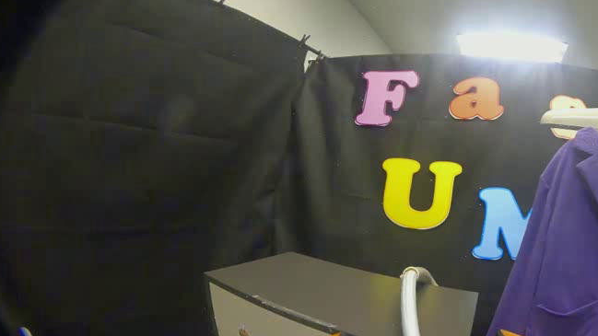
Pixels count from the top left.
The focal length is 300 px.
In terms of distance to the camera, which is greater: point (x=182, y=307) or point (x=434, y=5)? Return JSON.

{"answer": "point (x=434, y=5)"}

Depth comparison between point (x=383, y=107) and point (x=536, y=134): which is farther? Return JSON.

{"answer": "point (x=383, y=107)"}

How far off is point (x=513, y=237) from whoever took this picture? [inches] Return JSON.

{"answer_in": 33.0}

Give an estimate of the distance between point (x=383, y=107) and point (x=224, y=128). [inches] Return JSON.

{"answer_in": 26.2}

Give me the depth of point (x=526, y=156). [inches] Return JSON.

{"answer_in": 34.8}

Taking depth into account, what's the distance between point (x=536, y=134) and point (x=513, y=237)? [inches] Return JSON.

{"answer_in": 18.8}

